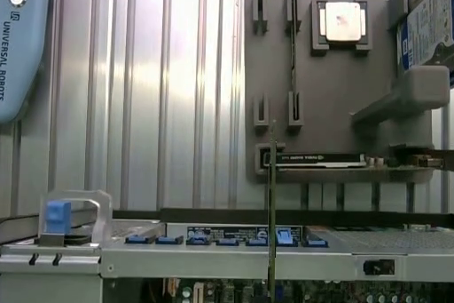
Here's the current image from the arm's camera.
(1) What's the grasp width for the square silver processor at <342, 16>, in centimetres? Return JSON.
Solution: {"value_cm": 3.9}
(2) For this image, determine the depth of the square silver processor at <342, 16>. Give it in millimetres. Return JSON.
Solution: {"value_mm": 373}
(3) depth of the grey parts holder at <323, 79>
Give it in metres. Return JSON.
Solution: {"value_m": 0.383}
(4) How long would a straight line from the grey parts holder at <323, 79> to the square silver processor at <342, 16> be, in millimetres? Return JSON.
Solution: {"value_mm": 69}
